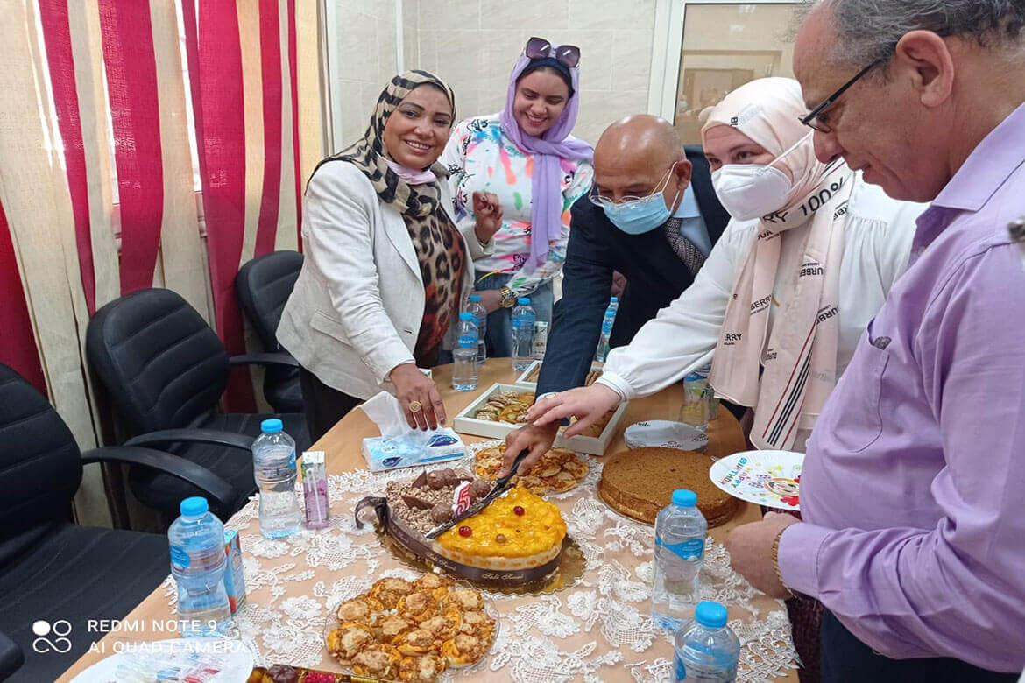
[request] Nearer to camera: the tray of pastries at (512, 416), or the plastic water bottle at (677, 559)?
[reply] the plastic water bottle
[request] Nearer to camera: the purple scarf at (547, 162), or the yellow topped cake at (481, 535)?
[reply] the yellow topped cake
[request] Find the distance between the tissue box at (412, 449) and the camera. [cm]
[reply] ~147.6 centimetres
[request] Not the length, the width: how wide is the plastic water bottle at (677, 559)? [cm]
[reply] ~6.5 centimetres
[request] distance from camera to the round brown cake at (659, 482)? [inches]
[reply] ~52.9 inches
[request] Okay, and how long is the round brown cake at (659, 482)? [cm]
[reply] ~23.2 centimetres
